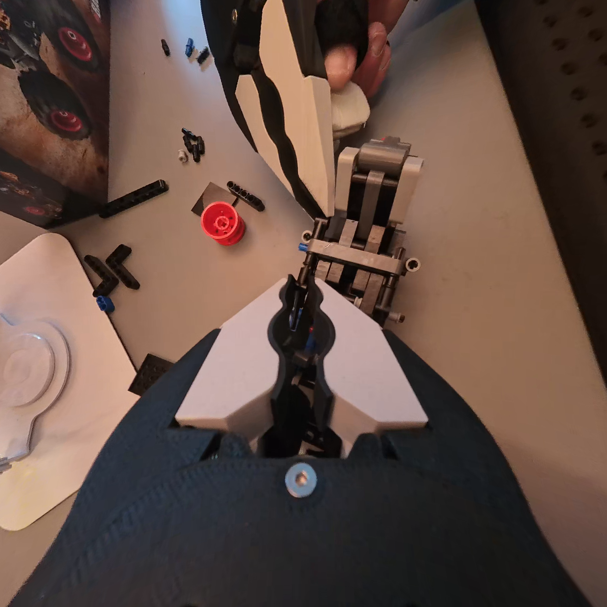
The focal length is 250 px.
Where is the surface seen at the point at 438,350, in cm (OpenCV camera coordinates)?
(9.7, 3.4, 18.3)

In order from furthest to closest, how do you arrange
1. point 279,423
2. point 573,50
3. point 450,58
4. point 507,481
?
point 450,58 → point 573,50 → point 279,423 → point 507,481

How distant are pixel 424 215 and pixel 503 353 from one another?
0.11 meters

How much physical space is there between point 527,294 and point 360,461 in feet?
0.65

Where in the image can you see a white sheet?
[82,377]

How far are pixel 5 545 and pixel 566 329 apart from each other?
46.2 centimetres

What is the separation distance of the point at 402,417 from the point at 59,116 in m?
0.33

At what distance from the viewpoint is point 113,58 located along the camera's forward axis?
0.27 meters

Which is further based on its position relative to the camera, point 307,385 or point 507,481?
point 307,385

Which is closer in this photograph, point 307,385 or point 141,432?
point 141,432

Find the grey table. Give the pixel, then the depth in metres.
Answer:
(476, 328), 0.181 metres

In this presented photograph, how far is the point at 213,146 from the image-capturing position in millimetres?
239

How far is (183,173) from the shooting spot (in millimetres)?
239

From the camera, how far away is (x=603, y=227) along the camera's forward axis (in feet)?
0.53

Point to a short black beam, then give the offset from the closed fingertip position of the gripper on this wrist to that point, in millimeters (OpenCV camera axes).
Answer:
(245, 196), offset (-51, -78, 71)

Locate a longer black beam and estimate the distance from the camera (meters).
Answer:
(134, 199), 0.235 meters

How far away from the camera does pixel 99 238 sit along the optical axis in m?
0.24

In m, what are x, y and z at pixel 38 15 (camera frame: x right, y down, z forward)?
(-0.215, -0.233, 0.206)

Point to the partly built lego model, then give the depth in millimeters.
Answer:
(361, 249), 150 millimeters

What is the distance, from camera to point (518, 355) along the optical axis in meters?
0.17

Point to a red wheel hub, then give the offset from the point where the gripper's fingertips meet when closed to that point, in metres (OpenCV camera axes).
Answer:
(223, 224), offset (-0.067, -0.051, 0.062)

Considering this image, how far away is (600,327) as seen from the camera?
16.3 cm

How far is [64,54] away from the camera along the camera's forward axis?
224 mm
